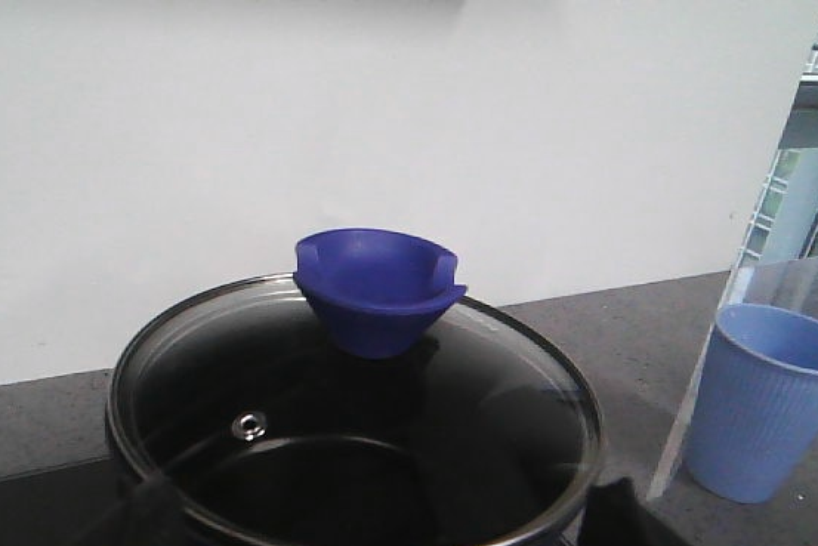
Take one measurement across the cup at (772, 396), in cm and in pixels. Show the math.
Actual size ≈ 11.9 cm
Endpoints: (744, 502), (796, 312)
Apparent size = √((796 − 744)² + (502 − 312)²) = 197 px
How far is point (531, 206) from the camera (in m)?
0.602
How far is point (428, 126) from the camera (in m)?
0.521
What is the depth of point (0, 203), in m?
0.415
